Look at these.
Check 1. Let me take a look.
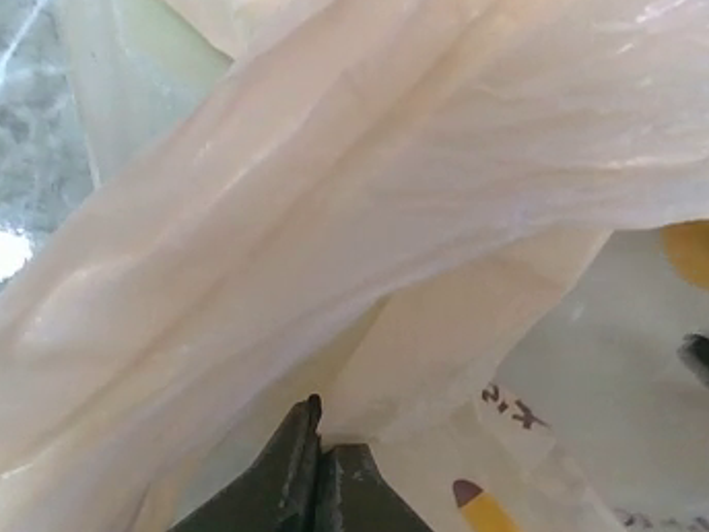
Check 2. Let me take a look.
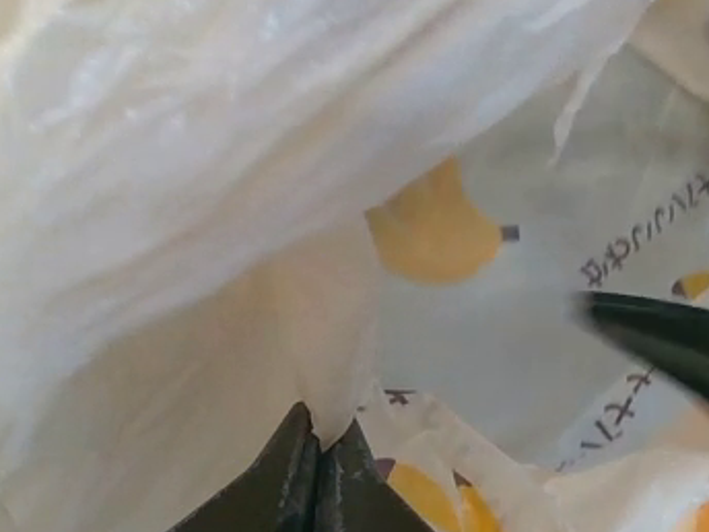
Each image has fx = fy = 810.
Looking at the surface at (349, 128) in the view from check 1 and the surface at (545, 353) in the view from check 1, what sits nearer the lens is the surface at (349, 128) in the view from check 1.
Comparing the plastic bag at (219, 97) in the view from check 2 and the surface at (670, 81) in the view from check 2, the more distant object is the surface at (670, 81) in the view from check 2.
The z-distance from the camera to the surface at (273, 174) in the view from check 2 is 23 cm.
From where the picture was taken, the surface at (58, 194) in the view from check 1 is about 20 cm away.
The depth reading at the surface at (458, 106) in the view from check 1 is 17 cm.
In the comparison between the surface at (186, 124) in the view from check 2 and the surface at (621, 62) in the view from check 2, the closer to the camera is the surface at (186, 124) in the view from check 2.
